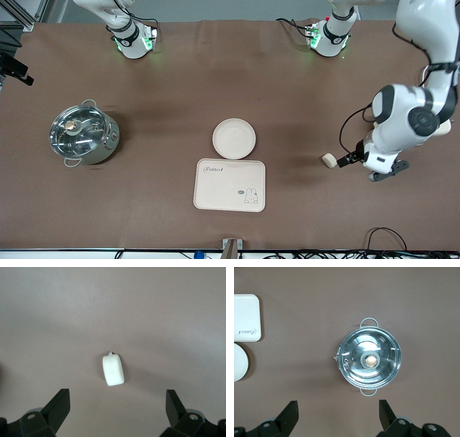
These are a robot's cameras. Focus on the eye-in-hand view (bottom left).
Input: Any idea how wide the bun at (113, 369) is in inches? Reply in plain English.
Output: Roughly 1.5 in.
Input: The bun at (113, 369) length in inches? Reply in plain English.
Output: Approximately 2.8 in.
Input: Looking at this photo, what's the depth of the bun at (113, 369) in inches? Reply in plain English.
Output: Its depth is about 13.2 in.
